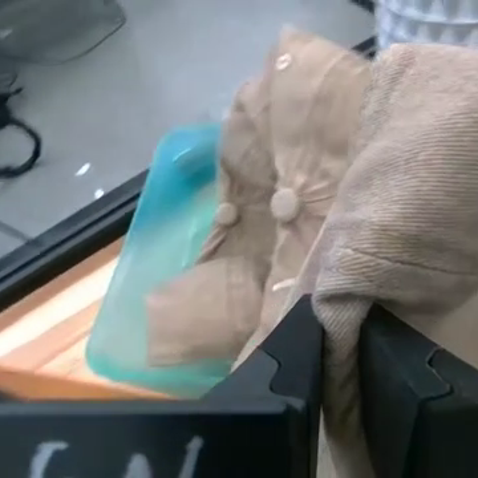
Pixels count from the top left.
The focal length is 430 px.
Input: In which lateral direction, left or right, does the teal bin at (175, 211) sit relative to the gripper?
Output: left
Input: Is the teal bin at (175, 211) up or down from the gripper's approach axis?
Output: down
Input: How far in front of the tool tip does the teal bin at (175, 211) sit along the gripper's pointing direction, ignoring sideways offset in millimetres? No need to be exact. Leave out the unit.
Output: 243
